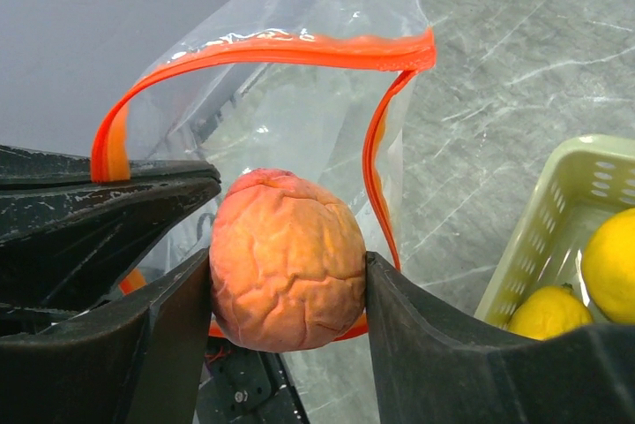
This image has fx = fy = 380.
With respect to the gripper tips, the lateral displacement of the pale green perforated plastic basket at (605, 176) is 17 centimeters to the right.
From where the picture was taken, the pale green perforated plastic basket is about 21 centimeters away.
